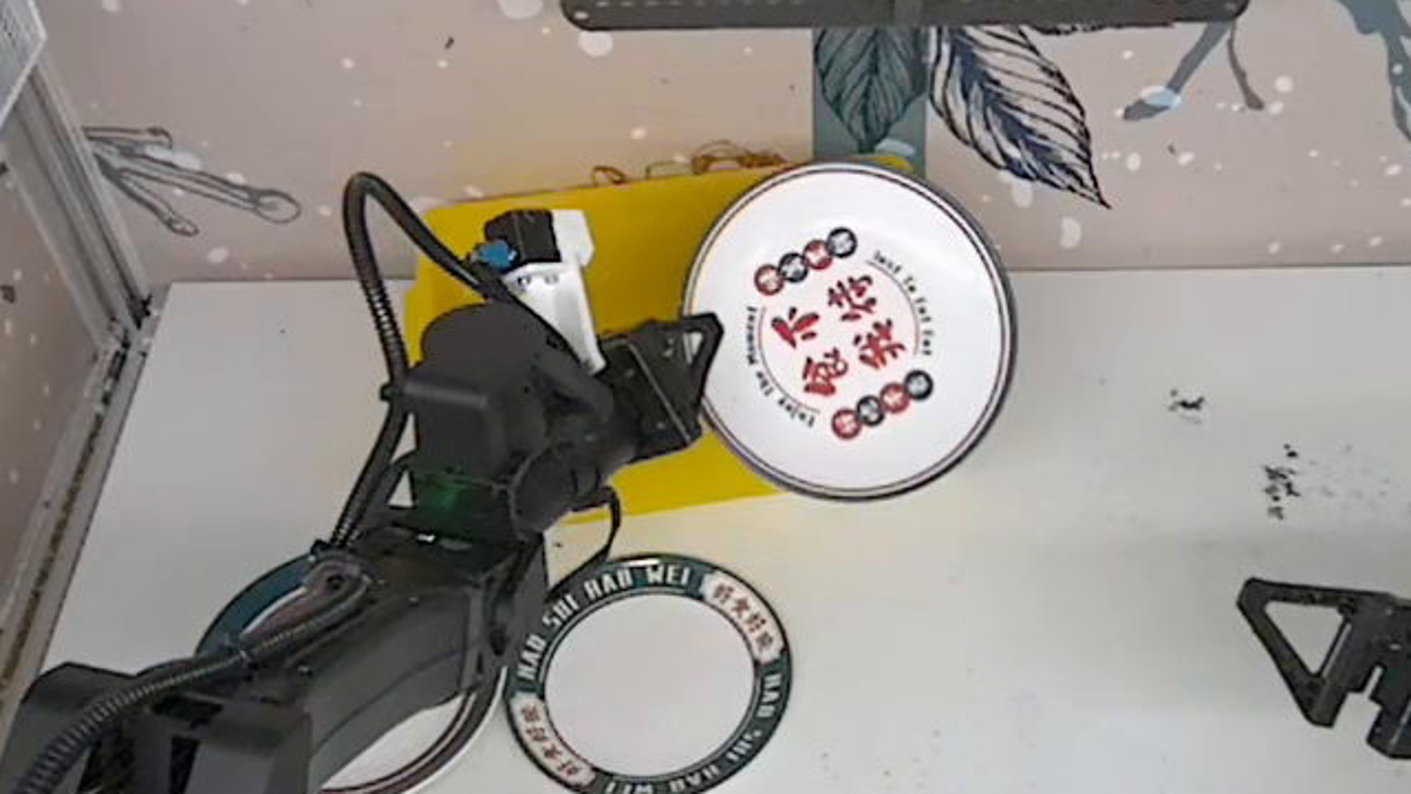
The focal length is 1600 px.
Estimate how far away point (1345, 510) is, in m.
1.121
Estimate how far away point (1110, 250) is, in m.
1.272
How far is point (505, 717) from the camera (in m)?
0.987
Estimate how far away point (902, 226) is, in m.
0.954
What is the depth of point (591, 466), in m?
0.819
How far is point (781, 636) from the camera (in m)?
1.025
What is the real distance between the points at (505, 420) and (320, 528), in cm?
10.5
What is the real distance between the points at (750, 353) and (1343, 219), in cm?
57.0
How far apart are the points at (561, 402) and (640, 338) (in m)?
0.053
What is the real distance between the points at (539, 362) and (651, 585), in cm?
35.5
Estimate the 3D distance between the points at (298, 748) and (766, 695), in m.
0.504
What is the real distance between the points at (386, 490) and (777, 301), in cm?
27.8
